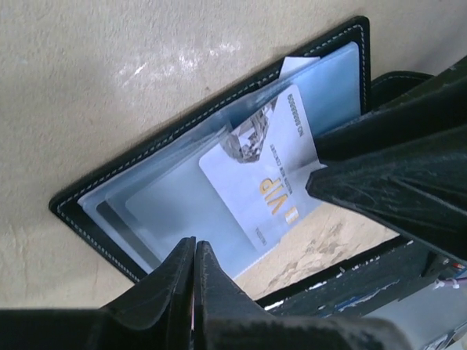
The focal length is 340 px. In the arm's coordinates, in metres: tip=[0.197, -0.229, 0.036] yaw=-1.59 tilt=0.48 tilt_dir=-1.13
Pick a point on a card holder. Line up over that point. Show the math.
Card holder: pixel (348, 34)
Where the gripper would land: (176, 214)
Error right in the picture ≈ 0.082 m
Error up in the picture ≈ 0.077 m
Picture right, in the arm's axes = (cos(yaw), sin(yaw)) = (cos(-1.59), sin(-1.59)) = (-0.019, -1.000)
Picture up, in the arm's axes = (-sin(yaw), cos(yaw)) = (1.000, -0.019)
Move = error right · picture right + error up · picture up = 0.082 · (-0.019, -1.000) + 0.077 · (1.000, -0.019) = (0.075, -0.083) m
New position = tip + move = (0.197, -0.229) + (0.075, -0.083) = (0.272, -0.312) m
Distance to move = √(0.075² + (-0.083)²) = 0.112 m
Already lined up (within 0.02 m)? 0.112 ≥ 0.02, so no
